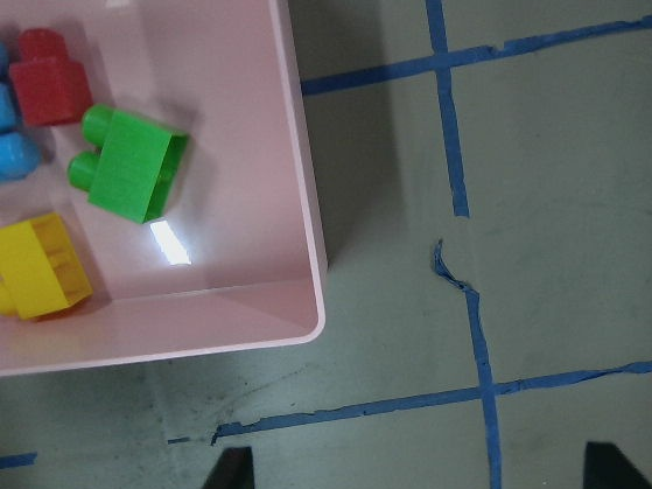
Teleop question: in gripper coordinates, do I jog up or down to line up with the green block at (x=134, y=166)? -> Up
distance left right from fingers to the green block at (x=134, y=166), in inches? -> Left 6.5 inches
